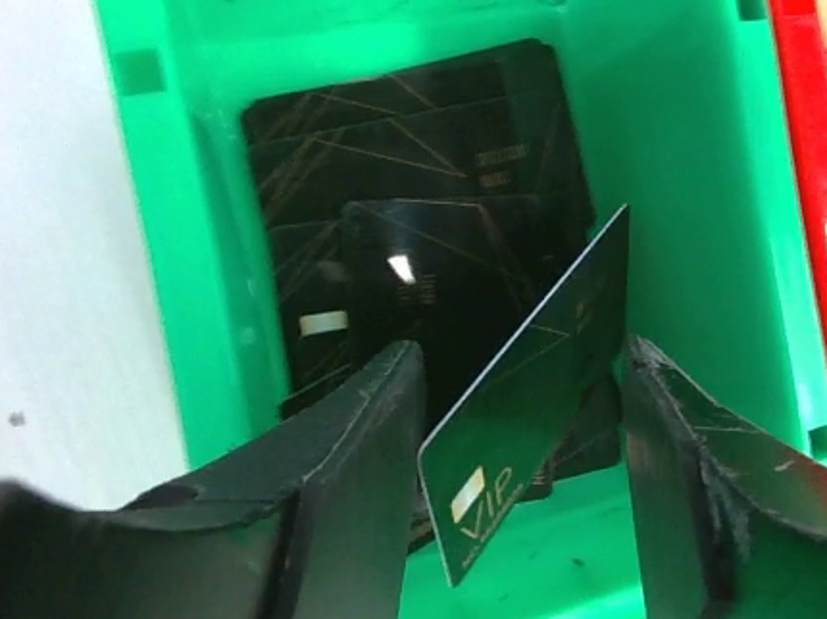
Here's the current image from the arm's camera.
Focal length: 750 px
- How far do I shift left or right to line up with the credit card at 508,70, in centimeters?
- 0.4 centimetres to the left
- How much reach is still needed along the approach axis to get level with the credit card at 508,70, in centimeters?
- about 9.0 centimetres
